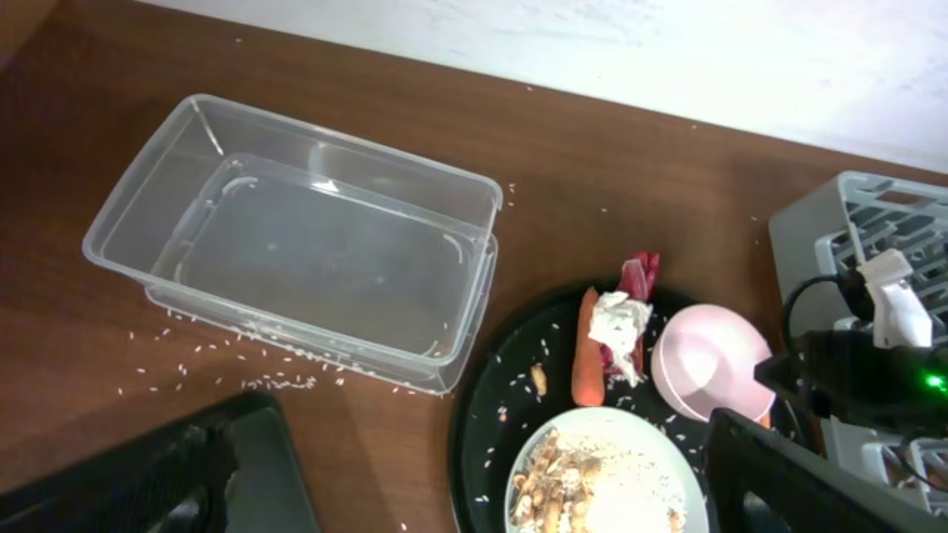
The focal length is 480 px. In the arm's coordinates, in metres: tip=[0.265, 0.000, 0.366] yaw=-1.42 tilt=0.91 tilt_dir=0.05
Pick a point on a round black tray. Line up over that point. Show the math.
Round black tray: at (489, 438)
Going straight down, the gripper lands at: (417, 483)
Gap right in the picture ≈ 0.065 m
Gap up in the picture ≈ 0.040 m
Picture right, in the arm's axes = (cos(yaw), sin(yaw)) = (cos(-1.42), sin(-1.42)) = (0.150, -0.989)
Picture up, in the arm's axes = (-sin(yaw), cos(yaw)) = (0.989, 0.150)
Move = gap right × picture right + gap up × picture up = 0.065 × (0.150, -0.989) + 0.040 × (0.989, 0.150) = (0.049, -0.058) m
Goal = tip + move = (0.265, 0.000) + (0.049, -0.058) = (0.314, -0.058) m
Length of the move = √(0.049² + (-0.058)²) = 0.076 m
Lined up to begin with (within 0.02 m)? 0.076 ≥ 0.02, so no
